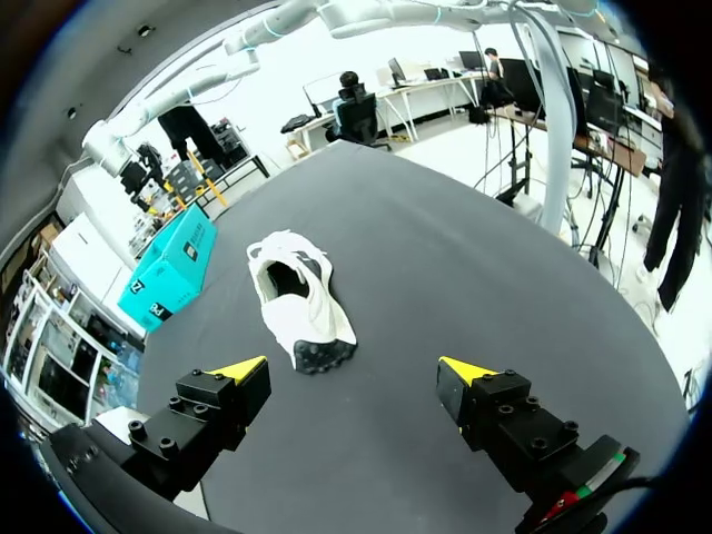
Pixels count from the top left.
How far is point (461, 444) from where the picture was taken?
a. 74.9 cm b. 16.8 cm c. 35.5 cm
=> b. 16.8 cm
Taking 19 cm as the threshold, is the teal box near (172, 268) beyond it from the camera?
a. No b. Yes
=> b. Yes
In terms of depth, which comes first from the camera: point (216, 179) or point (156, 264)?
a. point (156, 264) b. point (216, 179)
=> a. point (156, 264)
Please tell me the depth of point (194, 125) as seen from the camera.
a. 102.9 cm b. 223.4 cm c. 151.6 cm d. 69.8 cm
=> c. 151.6 cm
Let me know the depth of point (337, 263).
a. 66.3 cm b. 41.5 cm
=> b. 41.5 cm
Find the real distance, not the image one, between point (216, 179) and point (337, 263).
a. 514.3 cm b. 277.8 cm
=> b. 277.8 cm
